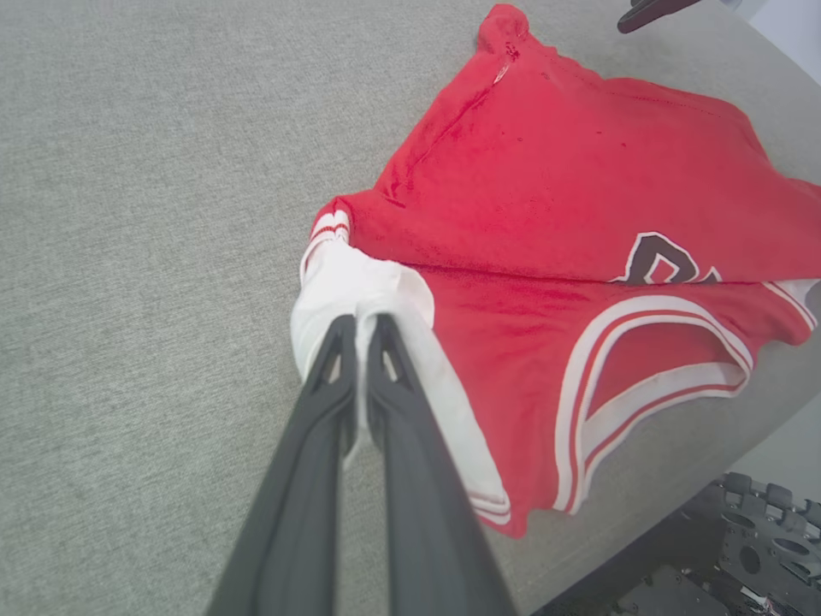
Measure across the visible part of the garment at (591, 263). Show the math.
Physical span ≈ 25.1 cm
Edges: (450, 83), (696, 397)
Span in pixels = √((696 - 450)² + (397 - 83)²) = 399 px
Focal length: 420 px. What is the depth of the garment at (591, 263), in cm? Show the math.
Distance = focal length · physical span / span in pixels = 420 · 25.1 / 399 = 26.4 cm
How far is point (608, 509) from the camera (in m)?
0.216
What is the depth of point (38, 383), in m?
0.172
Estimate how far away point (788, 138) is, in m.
0.362
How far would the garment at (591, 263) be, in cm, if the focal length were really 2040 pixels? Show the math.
Distance = focal length · physical span / span in pixels = 2040 · 25.1 / 399 = 128.3 cm
